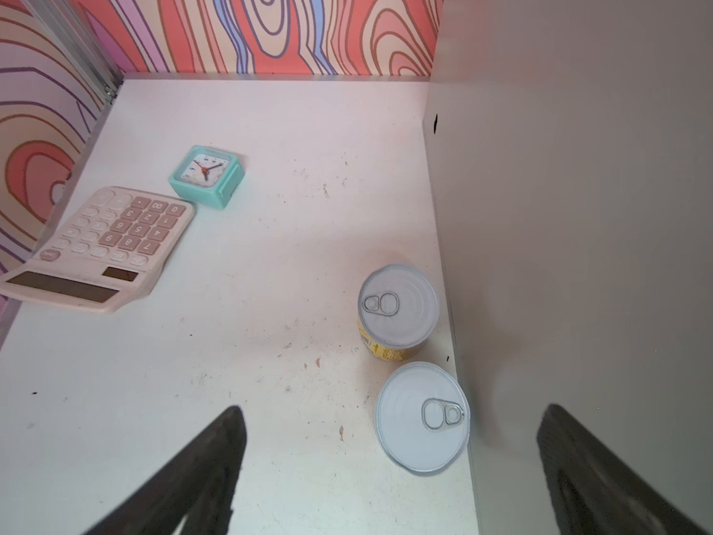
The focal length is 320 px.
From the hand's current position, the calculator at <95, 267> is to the left.
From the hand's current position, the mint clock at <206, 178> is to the left.
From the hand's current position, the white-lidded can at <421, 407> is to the right.
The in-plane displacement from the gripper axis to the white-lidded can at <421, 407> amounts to 2.6cm to the right and 13.2cm down.
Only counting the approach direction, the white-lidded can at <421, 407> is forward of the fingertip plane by 11.0cm.
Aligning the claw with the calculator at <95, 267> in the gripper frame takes 29.5cm to the left and 7.5cm down.
